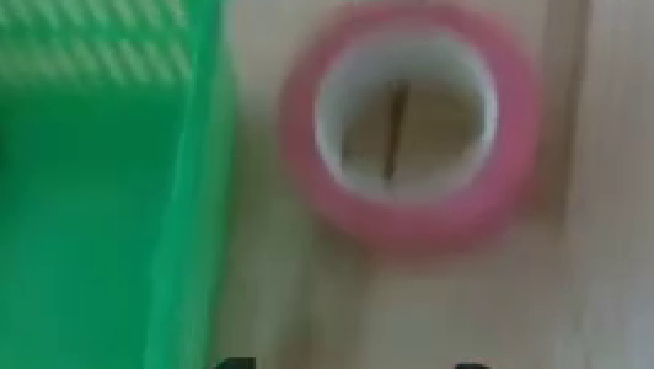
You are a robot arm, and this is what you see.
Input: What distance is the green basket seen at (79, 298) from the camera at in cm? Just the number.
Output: 21.7
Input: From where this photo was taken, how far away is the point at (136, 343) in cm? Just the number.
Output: 21.0
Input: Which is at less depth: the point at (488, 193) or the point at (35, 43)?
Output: point at (488, 193)
